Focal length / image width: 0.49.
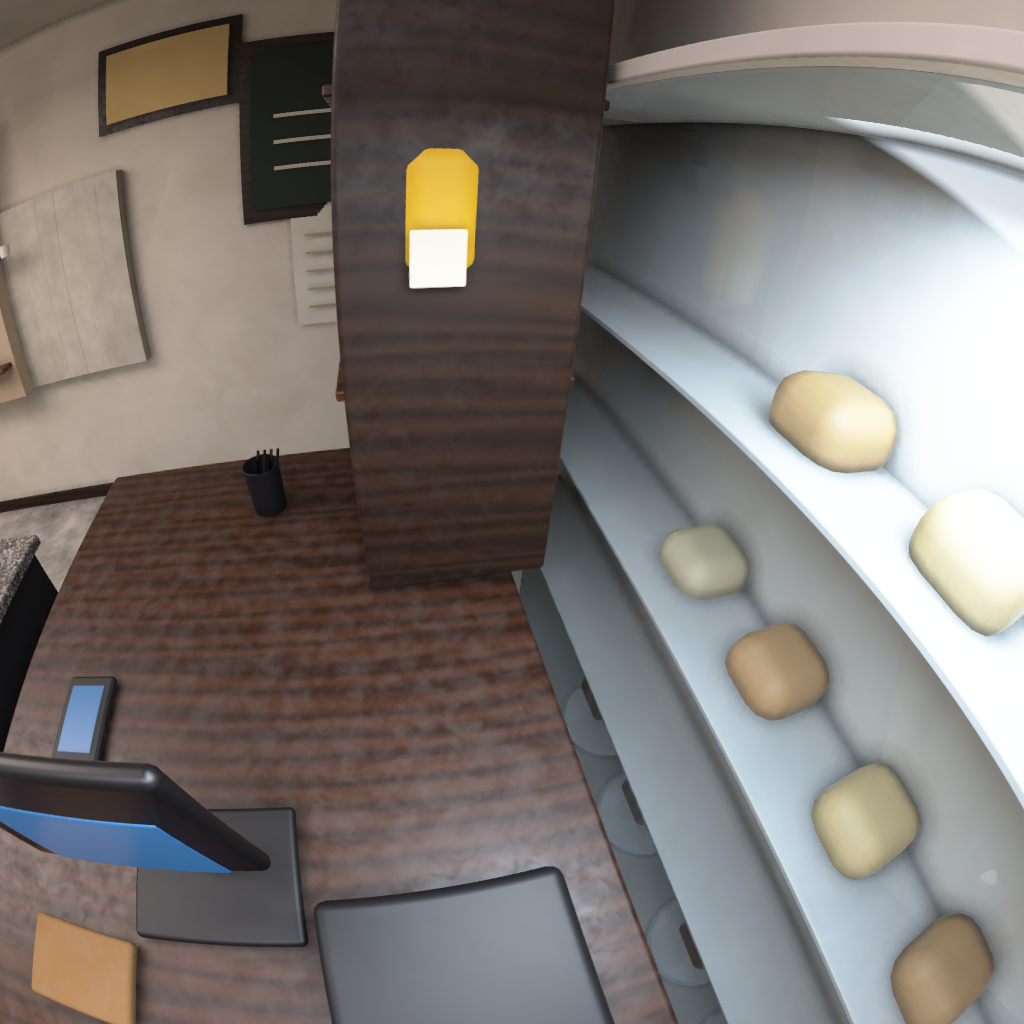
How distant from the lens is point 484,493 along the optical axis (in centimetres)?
99.1

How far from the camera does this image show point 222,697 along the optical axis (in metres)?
0.824

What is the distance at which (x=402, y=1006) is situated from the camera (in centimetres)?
38.4

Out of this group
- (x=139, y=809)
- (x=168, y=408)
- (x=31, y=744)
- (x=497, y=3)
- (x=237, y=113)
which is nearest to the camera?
(x=139, y=809)

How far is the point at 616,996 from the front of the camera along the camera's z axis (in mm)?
480

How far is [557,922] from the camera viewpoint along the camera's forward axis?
489 mm

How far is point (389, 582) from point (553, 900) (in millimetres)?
735

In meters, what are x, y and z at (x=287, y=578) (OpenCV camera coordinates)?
(-0.519, 0.154, 1.084)

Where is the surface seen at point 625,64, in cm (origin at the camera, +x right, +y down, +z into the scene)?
(16.4, -64.8, 51.6)

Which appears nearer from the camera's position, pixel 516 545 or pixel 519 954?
pixel 519 954

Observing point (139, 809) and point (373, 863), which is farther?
point (373, 863)

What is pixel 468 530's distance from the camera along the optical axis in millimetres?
1042

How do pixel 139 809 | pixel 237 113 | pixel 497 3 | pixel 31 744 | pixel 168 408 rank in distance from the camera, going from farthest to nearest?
1. pixel 168 408
2. pixel 237 113
3. pixel 31 744
4. pixel 497 3
5. pixel 139 809

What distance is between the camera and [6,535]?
225.6 cm

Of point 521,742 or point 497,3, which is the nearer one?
point 497,3

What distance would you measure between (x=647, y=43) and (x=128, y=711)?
1901mm

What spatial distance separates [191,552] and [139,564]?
15.7 cm

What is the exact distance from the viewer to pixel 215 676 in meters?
0.857

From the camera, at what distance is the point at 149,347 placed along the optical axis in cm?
226.4

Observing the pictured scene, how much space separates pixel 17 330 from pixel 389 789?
3.245 meters

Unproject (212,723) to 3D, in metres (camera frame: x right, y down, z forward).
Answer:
(-0.562, 0.397, 0.777)

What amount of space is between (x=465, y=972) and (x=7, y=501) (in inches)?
165.88

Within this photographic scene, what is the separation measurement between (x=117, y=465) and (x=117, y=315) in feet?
3.502
